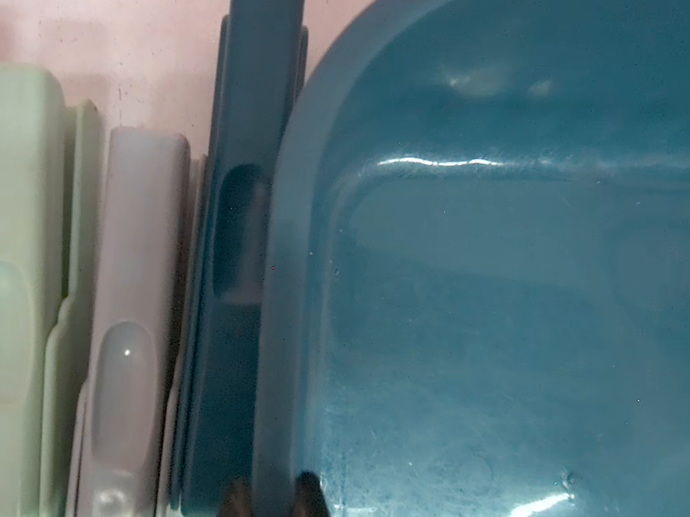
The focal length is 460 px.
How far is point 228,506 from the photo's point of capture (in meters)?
0.082

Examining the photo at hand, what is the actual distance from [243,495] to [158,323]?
0.048 metres

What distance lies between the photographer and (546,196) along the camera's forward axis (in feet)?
0.560

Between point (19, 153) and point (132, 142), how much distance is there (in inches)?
1.10

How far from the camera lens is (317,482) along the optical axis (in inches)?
3.59

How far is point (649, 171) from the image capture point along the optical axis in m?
0.180

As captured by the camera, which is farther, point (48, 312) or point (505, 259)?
point (505, 259)

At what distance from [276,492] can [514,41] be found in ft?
0.363

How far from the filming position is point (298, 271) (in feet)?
0.307

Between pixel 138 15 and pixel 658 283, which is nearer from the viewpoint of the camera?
pixel 138 15

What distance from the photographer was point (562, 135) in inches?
6.40

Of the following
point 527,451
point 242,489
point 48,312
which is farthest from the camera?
point 527,451

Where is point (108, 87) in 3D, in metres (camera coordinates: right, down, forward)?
(-0.078, -0.053, 0.138)

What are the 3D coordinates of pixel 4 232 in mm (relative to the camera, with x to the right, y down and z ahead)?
(-85, -6, 100)

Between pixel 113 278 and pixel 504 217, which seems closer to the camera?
pixel 113 278

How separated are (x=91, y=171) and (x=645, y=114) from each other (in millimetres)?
166

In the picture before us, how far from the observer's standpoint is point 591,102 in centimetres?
15.0

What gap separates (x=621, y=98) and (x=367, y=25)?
0.089 metres

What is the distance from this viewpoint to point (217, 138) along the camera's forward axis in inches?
4.59

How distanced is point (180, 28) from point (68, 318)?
9.5 centimetres

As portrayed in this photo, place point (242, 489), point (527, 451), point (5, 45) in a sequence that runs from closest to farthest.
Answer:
point (242, 489) < point (5, 45) < point (527, 451)

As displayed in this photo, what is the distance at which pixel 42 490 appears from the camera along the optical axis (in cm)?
10.6

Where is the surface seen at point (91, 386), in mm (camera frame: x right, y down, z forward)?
(-65, 31, 108)
